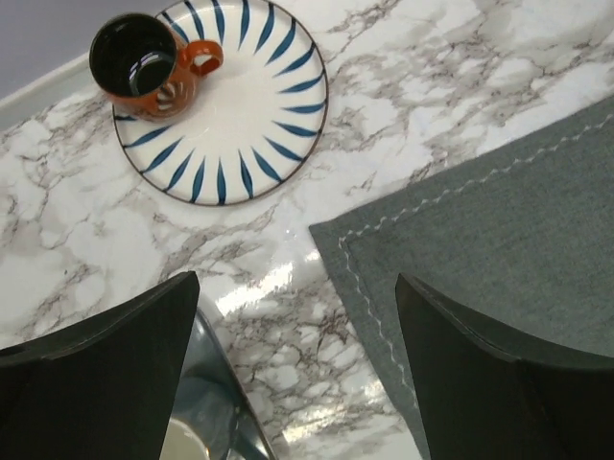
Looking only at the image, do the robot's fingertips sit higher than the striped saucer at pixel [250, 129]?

No.

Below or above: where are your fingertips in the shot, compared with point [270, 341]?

Above.

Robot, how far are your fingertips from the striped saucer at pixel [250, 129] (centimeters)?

~23.9 cm.

